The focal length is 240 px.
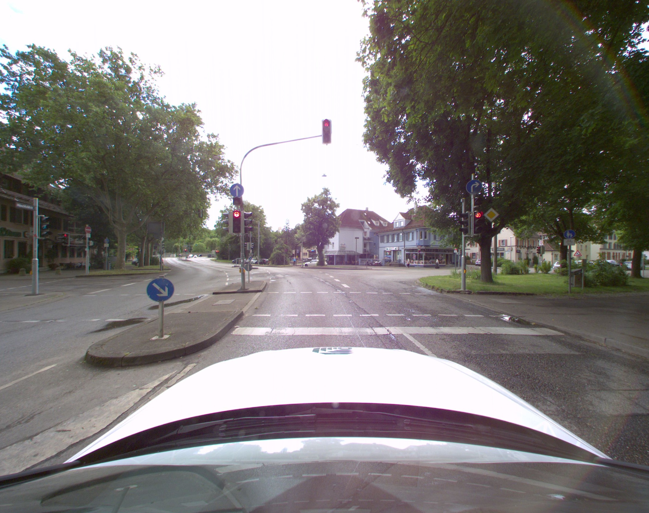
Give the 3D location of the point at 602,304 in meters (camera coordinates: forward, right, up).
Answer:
(8.35, 9.38, -1.67)

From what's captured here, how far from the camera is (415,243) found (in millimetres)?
44927

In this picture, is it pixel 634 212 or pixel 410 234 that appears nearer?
pixel 634 212

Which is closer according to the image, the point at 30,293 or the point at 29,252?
the point at 30,293

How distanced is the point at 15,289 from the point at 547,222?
129 ft

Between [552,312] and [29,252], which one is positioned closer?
[552,312]

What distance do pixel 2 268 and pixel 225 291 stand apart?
25.4m

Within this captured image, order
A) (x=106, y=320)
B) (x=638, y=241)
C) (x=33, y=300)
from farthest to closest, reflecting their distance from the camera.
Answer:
(x=638, y=241) → (x=33, y=300) → (x=106, y=320)

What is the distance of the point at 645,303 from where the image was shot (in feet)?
28.2

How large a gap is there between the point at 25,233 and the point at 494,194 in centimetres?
3978

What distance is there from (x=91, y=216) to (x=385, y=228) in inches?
1861

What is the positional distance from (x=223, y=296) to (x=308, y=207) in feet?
93.1

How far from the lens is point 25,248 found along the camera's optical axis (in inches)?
917

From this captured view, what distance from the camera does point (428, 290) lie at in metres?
11.5

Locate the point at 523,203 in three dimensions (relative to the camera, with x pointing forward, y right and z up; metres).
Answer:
(14.10, 11.32, 2.96)

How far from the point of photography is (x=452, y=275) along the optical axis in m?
20.0

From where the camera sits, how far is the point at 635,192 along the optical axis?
13540 mm

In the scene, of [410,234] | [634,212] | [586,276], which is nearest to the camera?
[586,276]

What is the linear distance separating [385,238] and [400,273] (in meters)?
28.4

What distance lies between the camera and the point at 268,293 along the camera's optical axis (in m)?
9.93

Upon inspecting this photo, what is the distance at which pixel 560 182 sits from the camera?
893 cm

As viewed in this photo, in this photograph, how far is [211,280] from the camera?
16685mm

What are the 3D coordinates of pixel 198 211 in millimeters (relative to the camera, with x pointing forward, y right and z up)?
(32827, -17661, 5772)
